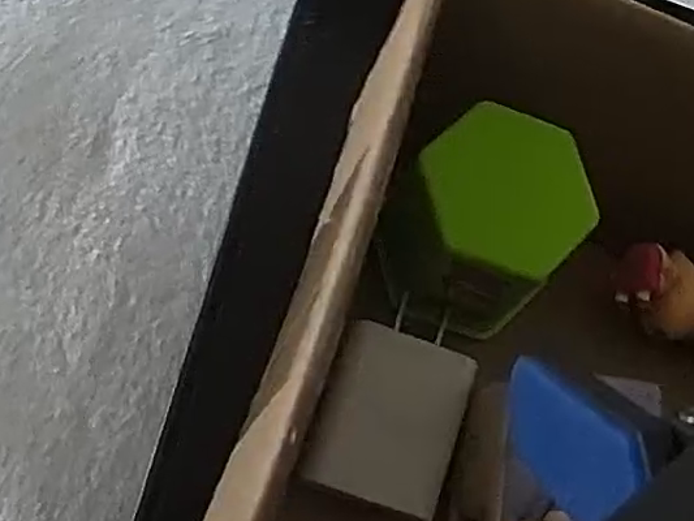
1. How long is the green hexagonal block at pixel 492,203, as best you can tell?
Approx. 6.5 cm.
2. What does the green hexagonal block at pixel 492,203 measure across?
Approx. 4.5 cm.
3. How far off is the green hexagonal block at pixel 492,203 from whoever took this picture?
Approx. 24.0 cm.
